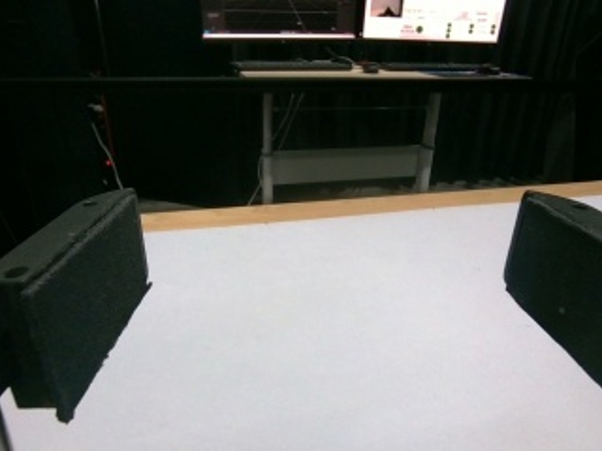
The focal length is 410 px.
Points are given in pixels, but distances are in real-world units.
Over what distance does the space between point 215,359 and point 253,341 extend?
0.093 feet

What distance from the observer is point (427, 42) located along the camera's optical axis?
1.758m

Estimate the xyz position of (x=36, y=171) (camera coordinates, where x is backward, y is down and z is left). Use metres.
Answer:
(-1.328, -0.177, 0.873)

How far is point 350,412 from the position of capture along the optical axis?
22.0cm

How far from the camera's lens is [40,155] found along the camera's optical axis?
51.96 inches

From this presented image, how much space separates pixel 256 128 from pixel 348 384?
2028 mm

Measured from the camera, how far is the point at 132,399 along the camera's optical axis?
22.3 centimetres

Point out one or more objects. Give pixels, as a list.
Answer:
- glowing monitor screens (352, 17)

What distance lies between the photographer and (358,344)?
26.9cm

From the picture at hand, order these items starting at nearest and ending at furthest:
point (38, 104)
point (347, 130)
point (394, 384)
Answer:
point (394, 384)
point (38, 104)
point (347, 130)

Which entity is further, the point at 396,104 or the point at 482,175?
the point at 482,175

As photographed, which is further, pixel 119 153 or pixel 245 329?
pixel 119 153

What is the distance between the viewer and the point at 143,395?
0.743 ft

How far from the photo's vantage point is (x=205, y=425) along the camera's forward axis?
210mm

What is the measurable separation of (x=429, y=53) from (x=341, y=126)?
0.570 meters

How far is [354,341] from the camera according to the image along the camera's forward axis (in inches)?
10.75

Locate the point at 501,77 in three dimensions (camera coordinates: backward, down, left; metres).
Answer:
(-1.357, -0.490, -0.664)

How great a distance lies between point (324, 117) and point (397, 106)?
435 mm
